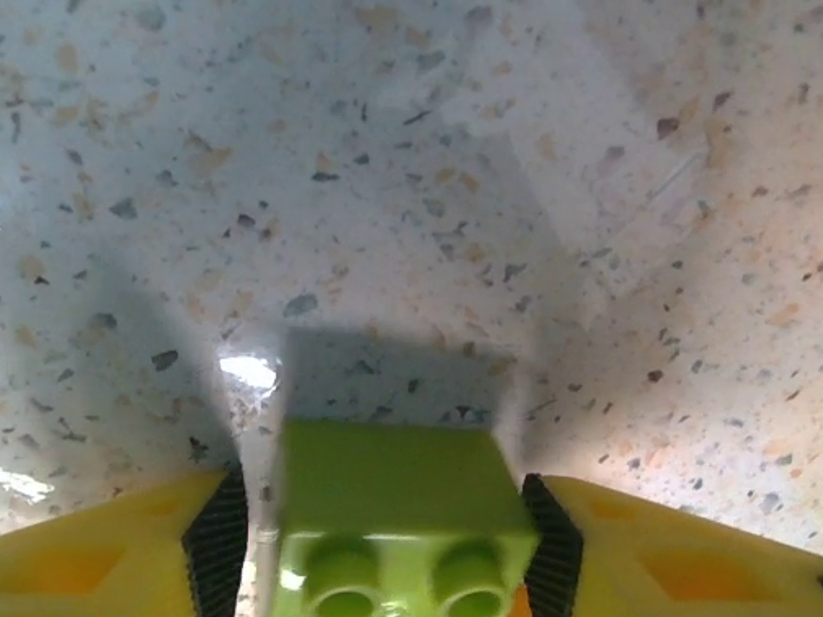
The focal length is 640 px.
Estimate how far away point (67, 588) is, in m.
0.069
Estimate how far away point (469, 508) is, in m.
0.079
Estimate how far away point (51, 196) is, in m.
0.069
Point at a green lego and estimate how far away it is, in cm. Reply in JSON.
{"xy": [409, 536], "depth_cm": 7.4}
